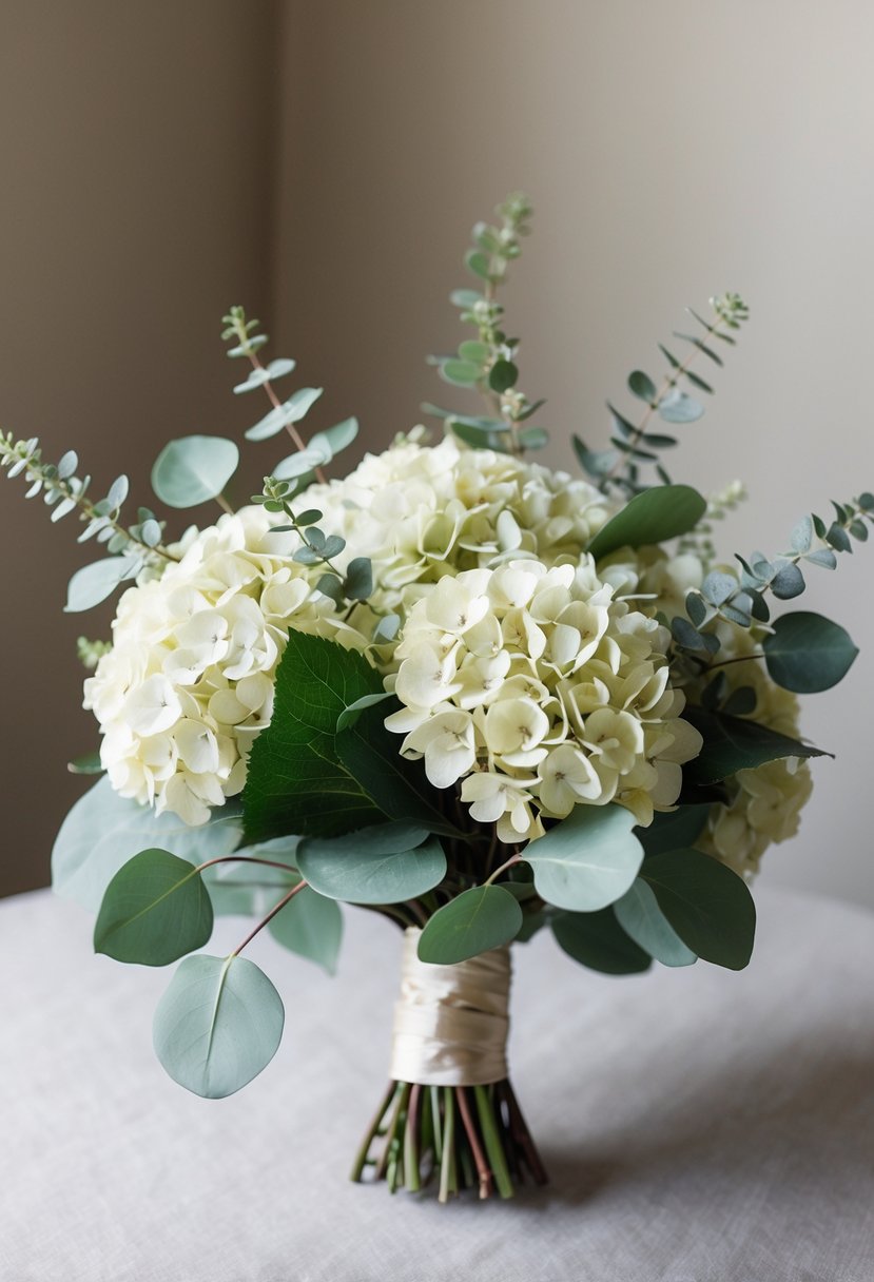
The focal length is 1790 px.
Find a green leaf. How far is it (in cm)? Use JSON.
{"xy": [309, 745], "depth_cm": 79.6}
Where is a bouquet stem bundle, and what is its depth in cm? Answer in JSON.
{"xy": [451, 1140], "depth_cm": 89.7}
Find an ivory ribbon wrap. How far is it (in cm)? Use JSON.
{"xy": [451, 1020], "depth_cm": 89.0}
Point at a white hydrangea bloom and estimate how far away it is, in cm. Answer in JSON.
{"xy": [200, 664], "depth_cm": 79.8}
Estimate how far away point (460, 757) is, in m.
0.774
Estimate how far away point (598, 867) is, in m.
0.742
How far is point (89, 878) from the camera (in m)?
0.870
